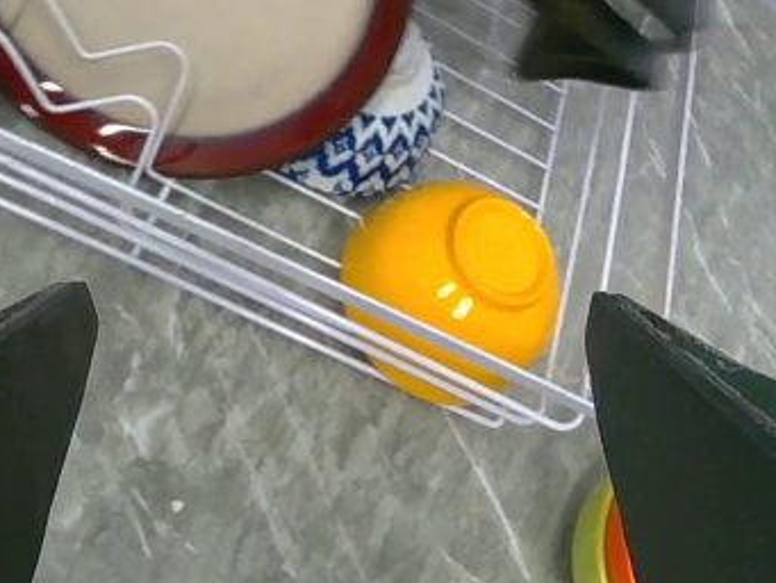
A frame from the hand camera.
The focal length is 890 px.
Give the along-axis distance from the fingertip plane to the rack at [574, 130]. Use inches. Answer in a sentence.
The forward offset of the rack at [574, 130] from the gripper's fingertips along the tool axis is 12.5 in.
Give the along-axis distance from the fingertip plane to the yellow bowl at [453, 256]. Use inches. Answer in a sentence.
The forward offset of the yellow bowl at [453, 256] from the gripper's fingertips along the tool axis is 6.0 in.
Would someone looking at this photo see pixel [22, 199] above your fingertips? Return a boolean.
True.
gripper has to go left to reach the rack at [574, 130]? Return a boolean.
False
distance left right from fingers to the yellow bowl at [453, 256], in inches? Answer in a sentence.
Seen from the wrist camera, the yellow bowl at [453, 256] is offset from the fingertips by 1.6 in right.
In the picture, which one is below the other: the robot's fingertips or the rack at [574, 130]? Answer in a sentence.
In the picture, the robot's fingertips are below the rack at [574, 130].
